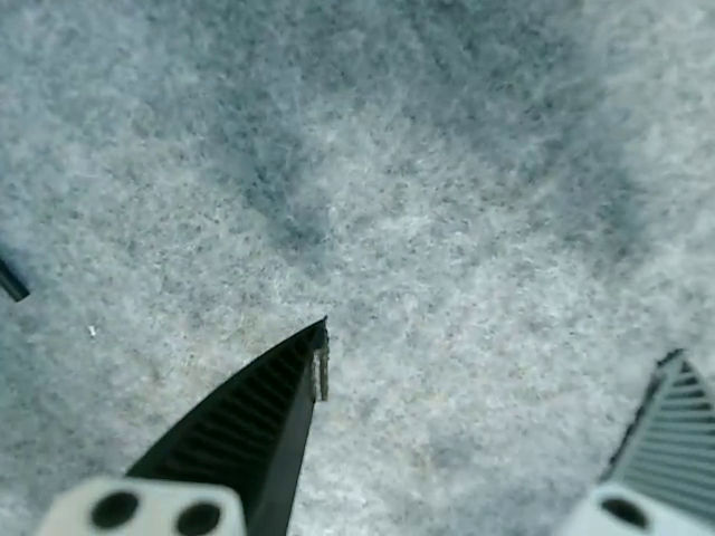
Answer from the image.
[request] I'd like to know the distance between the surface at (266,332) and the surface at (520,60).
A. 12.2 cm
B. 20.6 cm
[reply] A
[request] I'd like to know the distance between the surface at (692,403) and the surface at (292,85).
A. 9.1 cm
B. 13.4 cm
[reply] B
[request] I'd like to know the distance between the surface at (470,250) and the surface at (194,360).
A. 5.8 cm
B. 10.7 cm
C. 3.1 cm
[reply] B
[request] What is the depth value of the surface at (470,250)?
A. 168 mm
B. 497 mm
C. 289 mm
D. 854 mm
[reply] A
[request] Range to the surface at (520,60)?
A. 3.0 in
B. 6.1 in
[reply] B
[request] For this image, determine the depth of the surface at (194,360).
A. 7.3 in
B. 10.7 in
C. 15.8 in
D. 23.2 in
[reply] A
